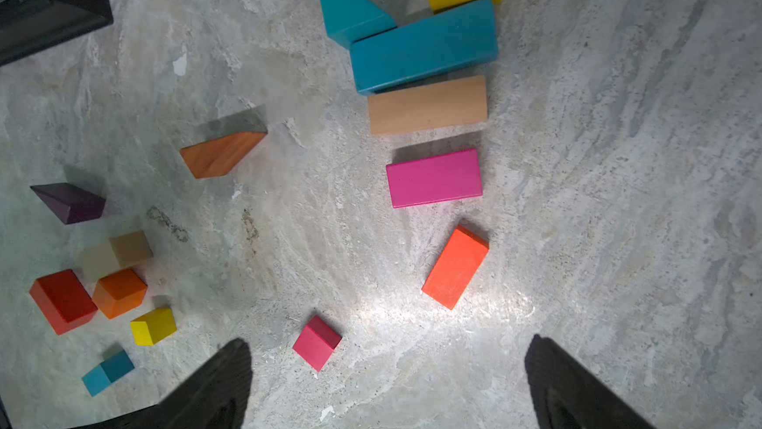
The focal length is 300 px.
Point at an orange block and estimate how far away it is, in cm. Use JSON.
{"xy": [454, 267], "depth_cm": 20.1}
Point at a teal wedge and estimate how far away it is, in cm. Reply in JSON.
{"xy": [348, 10], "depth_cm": 17.9}
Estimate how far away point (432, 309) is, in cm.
21.9
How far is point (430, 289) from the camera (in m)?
0.21
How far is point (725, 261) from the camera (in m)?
0.17
